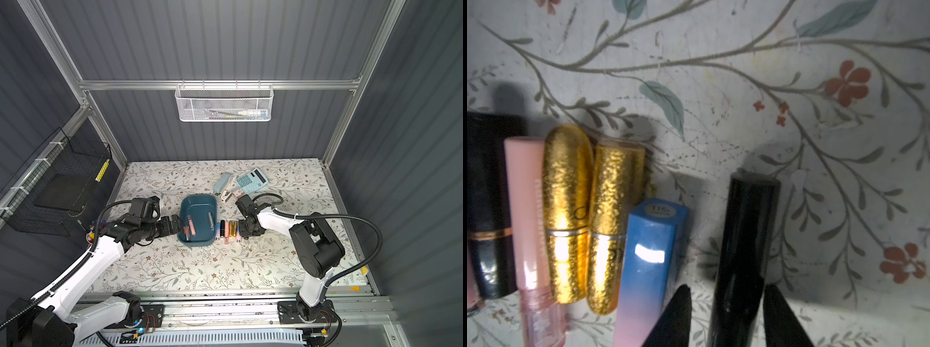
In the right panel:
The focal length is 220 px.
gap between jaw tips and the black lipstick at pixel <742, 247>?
2.9 centimeters in a straight line.
